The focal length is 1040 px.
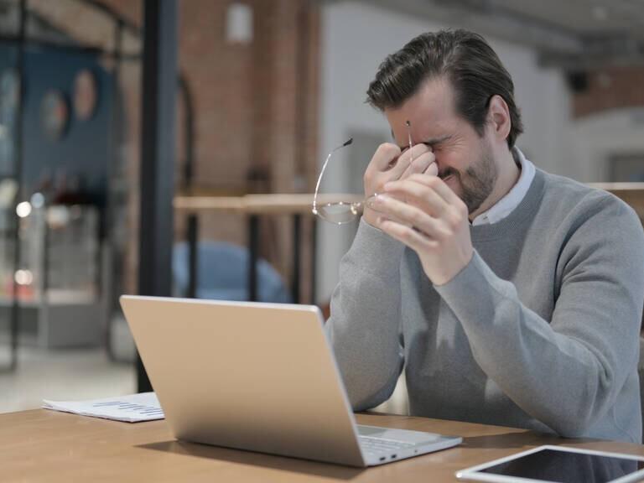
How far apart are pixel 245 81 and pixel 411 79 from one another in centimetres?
853

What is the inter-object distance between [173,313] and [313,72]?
9095 millimetres

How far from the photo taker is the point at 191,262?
13.5 ft

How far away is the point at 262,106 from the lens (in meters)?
9.99

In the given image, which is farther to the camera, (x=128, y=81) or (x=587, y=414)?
(x=128, y=81)

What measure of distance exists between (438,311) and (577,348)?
324mm

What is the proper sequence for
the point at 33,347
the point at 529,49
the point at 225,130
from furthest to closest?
the point at 529,49
the point at 225,130
the point at 33,347

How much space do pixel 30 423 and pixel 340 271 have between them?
1.66ft

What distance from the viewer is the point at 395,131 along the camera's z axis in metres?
1.56

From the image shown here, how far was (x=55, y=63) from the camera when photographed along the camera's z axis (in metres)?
7.35

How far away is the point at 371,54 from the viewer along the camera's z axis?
35.0ft

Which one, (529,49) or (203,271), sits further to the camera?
(529,49)

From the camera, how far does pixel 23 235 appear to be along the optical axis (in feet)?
22.4

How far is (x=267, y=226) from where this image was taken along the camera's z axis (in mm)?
9875

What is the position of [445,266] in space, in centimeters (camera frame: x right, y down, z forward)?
(14, 3, 118)

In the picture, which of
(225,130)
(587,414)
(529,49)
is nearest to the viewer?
(587,414)

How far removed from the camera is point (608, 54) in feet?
40.4

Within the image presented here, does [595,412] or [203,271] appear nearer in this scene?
[595,412]

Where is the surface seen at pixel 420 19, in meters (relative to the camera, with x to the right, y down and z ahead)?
(1.07, -2.40, 11.26)

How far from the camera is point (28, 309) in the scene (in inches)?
273

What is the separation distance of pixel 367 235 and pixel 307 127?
8.60 meters

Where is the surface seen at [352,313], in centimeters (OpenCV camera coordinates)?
(5, 11, 154)

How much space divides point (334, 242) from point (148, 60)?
7.35 m
